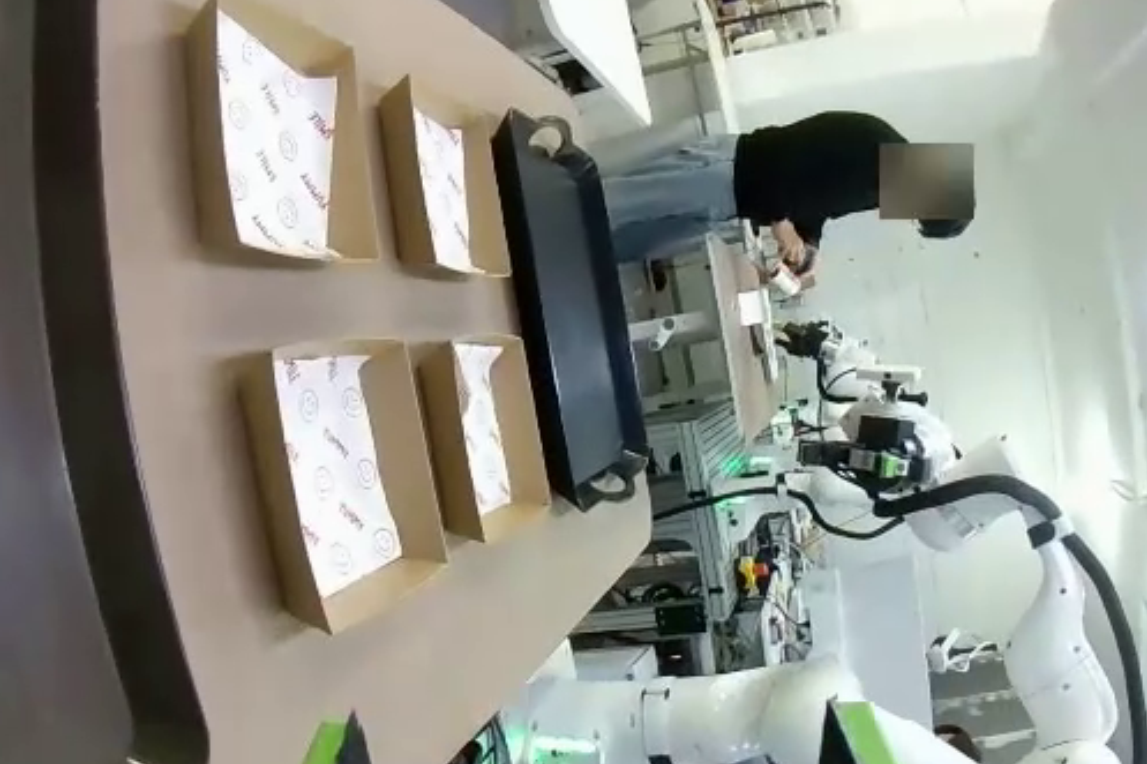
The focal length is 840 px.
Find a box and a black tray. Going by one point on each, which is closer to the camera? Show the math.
Box: pixel (388, 402), depth: about 50.7 cm
Black tray: pixel (573, 317), depth: about 88.5 cm
Comparison: 50.7 < 88.5
Closer to the camera: box
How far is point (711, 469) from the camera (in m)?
2.629
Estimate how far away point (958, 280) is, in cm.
417.3
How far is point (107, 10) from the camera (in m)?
0.305
